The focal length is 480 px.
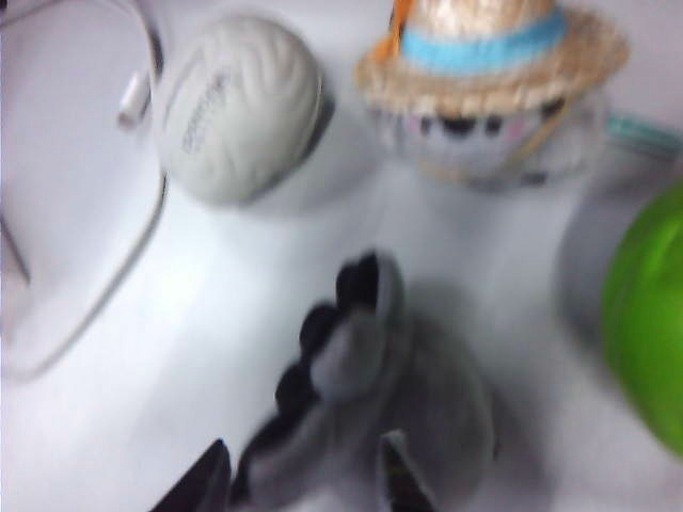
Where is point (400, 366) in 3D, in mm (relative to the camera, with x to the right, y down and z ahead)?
(12, 26, 114)

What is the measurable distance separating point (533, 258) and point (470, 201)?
2.9 centimetres

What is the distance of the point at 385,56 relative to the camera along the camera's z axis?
14.1cm

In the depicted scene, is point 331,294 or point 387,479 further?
point 331,294

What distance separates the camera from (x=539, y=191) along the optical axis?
0.541ft

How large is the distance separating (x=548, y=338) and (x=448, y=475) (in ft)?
0.200

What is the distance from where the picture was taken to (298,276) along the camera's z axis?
187 millimetres

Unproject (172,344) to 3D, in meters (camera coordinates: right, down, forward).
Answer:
(-0.072, 0.037, 0.199)

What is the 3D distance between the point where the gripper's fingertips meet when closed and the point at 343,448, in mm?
12

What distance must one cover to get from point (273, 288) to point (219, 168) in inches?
2.03

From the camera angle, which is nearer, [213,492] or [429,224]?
[213,492]

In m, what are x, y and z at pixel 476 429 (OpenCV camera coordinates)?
(0.032, 0.043, 0.121)

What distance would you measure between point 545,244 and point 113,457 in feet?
0.609

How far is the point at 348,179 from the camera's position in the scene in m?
0.189

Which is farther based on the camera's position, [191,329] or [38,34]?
[38,34]

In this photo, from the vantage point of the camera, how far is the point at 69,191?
23.4cm

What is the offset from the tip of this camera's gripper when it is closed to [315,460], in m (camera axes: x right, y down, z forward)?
(0.002, 0.004, 0.002)

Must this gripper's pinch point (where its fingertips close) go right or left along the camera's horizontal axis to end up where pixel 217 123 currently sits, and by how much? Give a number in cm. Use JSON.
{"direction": "left", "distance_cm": 3.4}

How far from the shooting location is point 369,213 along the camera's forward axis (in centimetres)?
18.3

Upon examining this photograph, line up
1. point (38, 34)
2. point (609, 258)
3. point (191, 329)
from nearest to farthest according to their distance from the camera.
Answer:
point (609, 258) < point (191, 329) < point (38, 34)

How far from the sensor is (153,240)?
21.3cm

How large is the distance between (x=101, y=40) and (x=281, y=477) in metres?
0.244

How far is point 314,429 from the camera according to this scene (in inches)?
3.90

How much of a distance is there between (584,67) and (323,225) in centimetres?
10.4

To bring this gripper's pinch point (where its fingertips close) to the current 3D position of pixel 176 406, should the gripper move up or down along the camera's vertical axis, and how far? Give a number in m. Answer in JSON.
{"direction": "down", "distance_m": 0.023}

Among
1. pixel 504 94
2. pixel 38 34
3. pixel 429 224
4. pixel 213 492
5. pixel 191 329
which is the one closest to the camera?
pixel 213 492

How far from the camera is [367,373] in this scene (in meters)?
0.102
